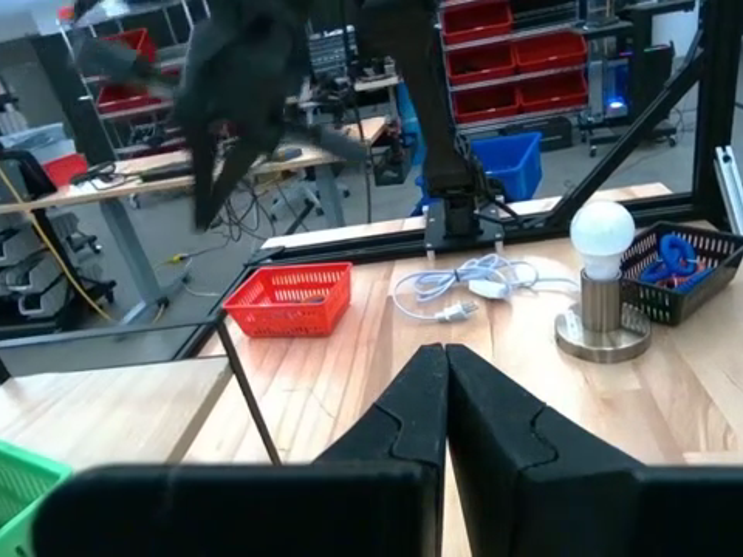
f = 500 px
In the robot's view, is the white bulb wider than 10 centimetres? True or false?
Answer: False.
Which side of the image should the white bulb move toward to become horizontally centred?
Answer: left
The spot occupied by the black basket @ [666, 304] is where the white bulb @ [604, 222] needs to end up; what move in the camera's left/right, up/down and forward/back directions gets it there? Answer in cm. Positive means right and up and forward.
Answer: (9, -8, 5)
